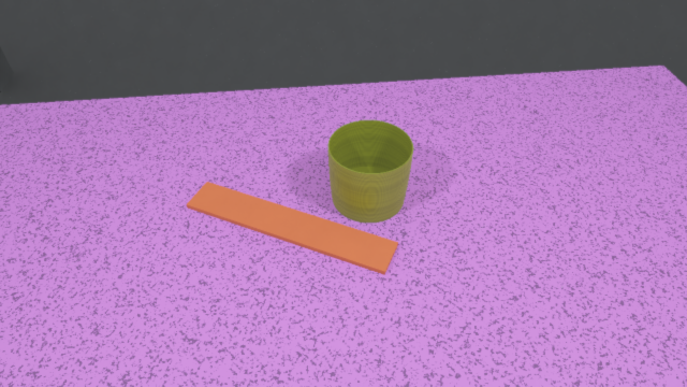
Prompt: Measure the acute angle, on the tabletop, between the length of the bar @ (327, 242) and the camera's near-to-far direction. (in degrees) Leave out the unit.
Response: 67

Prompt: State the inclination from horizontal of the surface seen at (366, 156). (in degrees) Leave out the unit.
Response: 87

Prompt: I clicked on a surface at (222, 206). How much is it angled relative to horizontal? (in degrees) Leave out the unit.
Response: 0

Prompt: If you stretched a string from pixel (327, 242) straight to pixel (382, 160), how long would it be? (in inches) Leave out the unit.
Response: 4

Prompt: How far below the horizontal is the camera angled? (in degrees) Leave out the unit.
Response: 45

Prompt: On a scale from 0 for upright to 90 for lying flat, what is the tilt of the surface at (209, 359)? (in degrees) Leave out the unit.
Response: 90

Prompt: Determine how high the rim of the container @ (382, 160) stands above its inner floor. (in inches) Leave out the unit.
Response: 2

